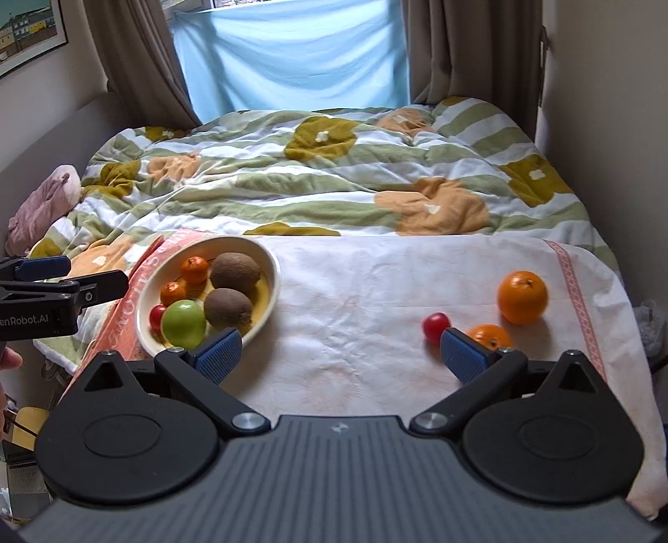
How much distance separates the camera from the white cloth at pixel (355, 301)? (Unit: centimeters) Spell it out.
Thirty-six centimetres.
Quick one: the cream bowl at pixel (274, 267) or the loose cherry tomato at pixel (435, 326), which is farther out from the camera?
The cream bowl.
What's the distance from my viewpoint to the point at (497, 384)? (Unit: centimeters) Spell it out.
Seven centimetres.
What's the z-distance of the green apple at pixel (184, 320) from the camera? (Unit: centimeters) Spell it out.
Thirty centimetres.
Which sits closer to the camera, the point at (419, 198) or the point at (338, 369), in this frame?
The point at (338, 369).
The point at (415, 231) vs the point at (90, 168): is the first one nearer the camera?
Yep.
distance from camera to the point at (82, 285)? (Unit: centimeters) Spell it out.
Thirteen centimetres.
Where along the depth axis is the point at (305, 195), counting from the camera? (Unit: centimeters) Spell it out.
Eighty-five centimetres.
